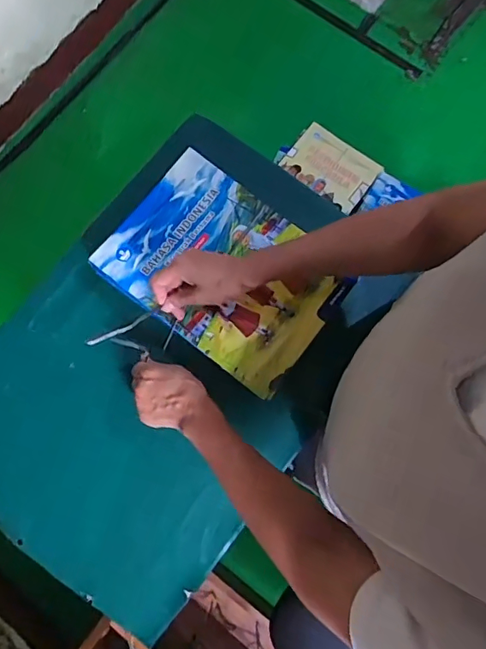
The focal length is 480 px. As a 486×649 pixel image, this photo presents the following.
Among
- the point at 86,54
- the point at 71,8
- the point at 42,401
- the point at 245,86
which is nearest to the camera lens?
the point at 42,401

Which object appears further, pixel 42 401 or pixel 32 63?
pixel 32 63

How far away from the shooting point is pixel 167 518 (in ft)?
2.132

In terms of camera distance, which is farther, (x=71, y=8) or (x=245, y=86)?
(x=245, y=86)

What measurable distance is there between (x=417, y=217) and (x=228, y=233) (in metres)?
0.258

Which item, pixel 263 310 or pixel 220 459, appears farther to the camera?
pixel 263 310

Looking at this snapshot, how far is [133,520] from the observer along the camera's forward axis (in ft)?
2.112

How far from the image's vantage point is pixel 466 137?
5.252 ft

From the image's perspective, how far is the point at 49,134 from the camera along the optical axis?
5.109ft

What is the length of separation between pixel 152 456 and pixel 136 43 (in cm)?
143.2

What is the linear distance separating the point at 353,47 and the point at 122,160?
0.864 metres

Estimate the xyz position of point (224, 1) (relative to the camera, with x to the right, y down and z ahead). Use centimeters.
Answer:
(-6.0, -105.8, 156.0)

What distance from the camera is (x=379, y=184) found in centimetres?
109.0

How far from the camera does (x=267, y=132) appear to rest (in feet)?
5.735

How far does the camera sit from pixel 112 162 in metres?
1.710

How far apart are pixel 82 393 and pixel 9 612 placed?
101.2cm

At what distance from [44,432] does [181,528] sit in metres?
0.229

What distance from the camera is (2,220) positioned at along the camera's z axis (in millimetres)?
1595

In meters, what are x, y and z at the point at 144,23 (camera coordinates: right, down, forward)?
(-0.320, -0.974, 1.543)

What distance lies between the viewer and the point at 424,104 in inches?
61.53

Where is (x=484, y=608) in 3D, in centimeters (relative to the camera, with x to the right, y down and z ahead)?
(12.0, 14.1, 23.7)

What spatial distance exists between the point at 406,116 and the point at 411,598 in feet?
5.373

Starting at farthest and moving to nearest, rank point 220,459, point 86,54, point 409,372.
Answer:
1. point 86,54
2. point 220,459
3. point 409,372
